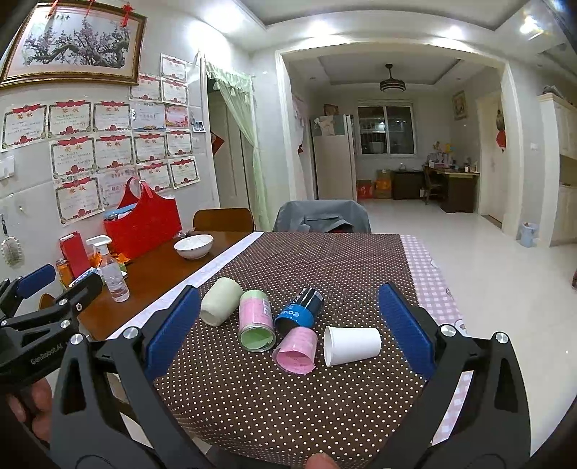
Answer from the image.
The 3D distance between pixel (323, 380) and pixel (246, 193) comes to 99 inches.
Taking pixel (421, 366) as the reference, pixel (385, 385) is farther away by 8 inches.
In this image, the depth of pixel (135, 202) is roughly 41 inches.
The distance of pixel (135, 202) from pixel (323, 129) is about 135 inches.
Between pixel (323, 129) and pixel (124, 292), the lens is nearest to pixel (124, 292).
The camera depth at pixel (323, 380) is 11 inches.
